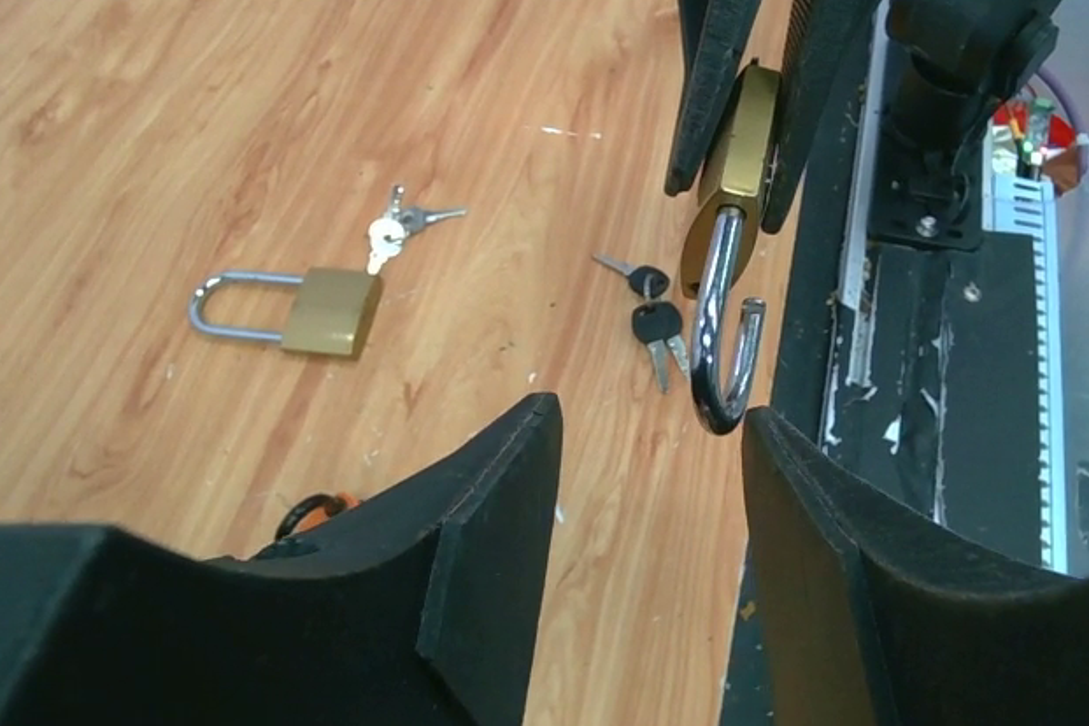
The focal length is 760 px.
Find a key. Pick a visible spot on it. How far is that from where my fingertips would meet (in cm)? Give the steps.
Where the fingertips would meet: at (635, 413), depth ≈ 14.9 cm
Key: at (649, 283), depth ≈ 46.1 cm
Forward = object depth − fingertip depth = 46.1 − 14.9 = 31.2 cm
Right of the fingertips ≈ 0.7 cm
Down from the fingertips ≈ -4.0 cm
Straight-line distance = √(forward² + right² + down²) = √(31.2² + 0.7² + (-4.0)²) = 31.5 cm
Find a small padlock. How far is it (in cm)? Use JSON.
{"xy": [339, 293], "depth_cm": 45.4}
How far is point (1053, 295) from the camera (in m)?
0.461
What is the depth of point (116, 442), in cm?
42.8
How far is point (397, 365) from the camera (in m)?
0.448
